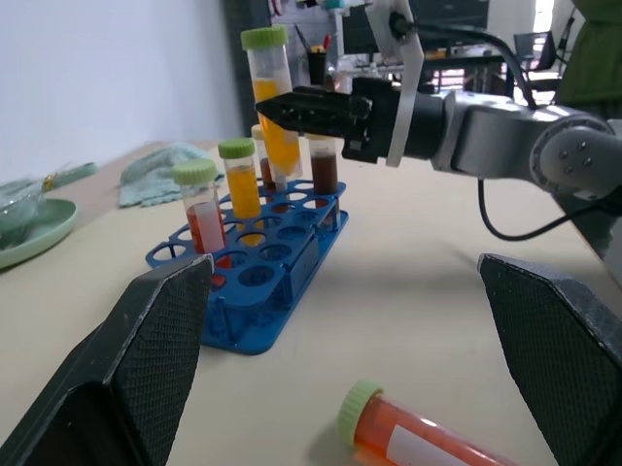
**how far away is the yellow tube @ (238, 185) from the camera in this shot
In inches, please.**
Approximately 14.4 in.

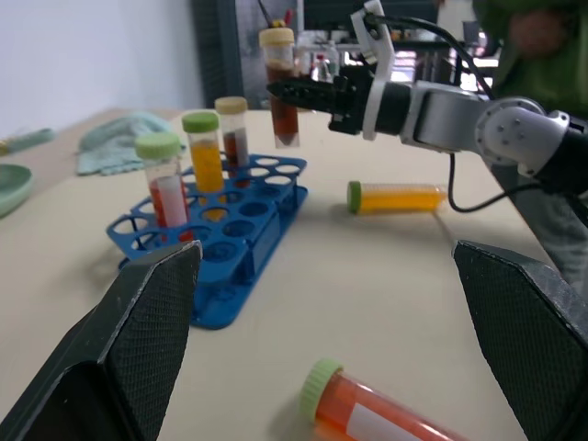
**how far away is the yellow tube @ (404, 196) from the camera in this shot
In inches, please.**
Approximately 16.0 in.

